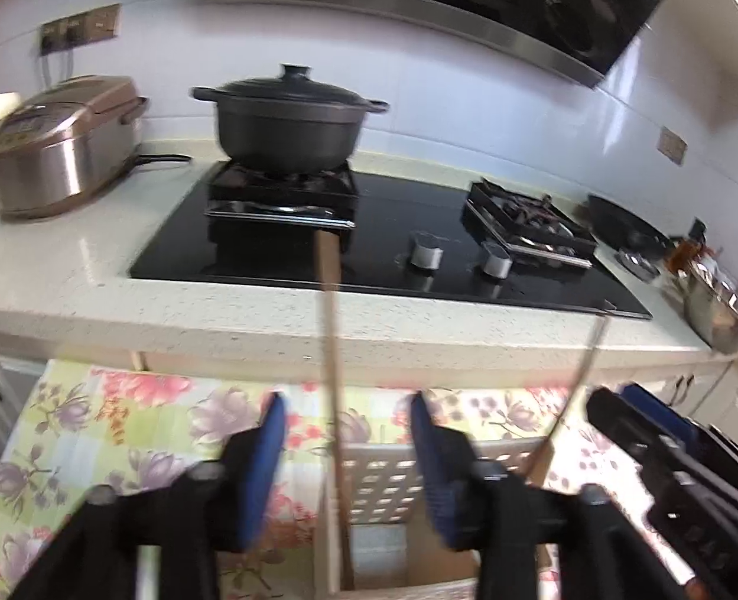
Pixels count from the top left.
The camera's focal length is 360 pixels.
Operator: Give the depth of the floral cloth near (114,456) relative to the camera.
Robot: Roughly 10.3 inches from the viewpoint.
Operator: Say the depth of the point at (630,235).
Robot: Looks like 29.5 inches.
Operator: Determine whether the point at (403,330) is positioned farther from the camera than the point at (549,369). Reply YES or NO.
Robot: NO
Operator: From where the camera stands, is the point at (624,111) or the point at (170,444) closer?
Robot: Going with the point at (170,444).
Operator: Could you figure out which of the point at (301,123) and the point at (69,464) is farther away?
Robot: the point at (301,123)
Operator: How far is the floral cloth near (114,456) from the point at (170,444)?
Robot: It's about 2.4 inches.
